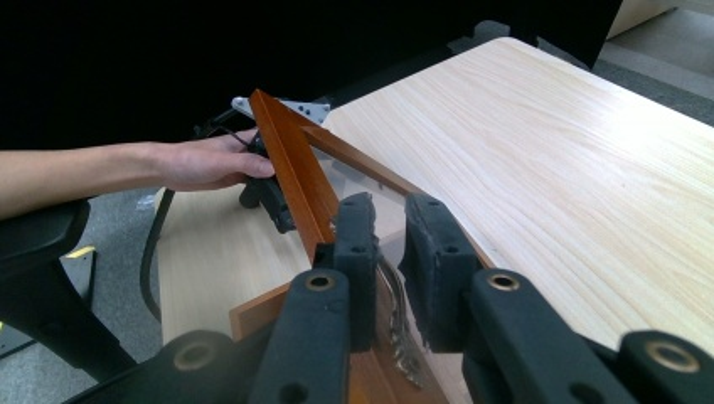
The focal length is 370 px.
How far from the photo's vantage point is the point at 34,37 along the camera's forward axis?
660mm

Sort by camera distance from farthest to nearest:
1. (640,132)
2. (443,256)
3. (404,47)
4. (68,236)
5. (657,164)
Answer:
(404,47)
(640,132)
(657,164)
(68,236)
(443,256)

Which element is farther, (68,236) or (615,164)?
(615,164)

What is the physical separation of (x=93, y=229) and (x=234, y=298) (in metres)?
1.513

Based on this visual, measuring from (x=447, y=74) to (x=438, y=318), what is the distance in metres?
0.537

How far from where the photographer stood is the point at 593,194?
36.3 cm

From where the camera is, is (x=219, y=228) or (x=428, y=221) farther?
(x=219, y=228)

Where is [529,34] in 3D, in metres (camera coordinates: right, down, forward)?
(0.578, -0.560, 1.205)

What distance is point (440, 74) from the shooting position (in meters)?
0.560

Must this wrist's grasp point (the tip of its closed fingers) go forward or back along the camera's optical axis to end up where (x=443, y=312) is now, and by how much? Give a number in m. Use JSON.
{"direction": "back", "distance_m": 0.031}

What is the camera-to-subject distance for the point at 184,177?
1.181 ft

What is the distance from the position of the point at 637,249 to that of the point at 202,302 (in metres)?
0.412

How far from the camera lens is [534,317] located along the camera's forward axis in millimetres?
61

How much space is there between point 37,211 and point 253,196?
0.690 feet

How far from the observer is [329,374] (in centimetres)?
5.1

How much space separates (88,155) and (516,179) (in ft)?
1.446

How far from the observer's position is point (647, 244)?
318mm

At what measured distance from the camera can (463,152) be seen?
44.0 cm

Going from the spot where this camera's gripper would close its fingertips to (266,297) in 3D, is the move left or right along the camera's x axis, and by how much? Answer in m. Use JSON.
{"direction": "left", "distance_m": 0.083}

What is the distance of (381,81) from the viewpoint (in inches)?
41.18

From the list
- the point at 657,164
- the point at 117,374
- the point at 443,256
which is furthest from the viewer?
the point at 117,374

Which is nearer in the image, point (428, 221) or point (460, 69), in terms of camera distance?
point (428, 221)

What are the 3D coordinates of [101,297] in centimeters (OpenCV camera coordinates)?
(-89.3, 33.2, 127.7)

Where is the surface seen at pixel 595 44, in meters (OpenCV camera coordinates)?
(0.758, -0.501, 1.145)

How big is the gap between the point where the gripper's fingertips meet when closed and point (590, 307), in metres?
0.267

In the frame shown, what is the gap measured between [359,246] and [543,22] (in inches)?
53.69

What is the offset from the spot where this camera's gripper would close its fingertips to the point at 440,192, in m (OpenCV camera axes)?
(0.085, -0.020, 0.294)
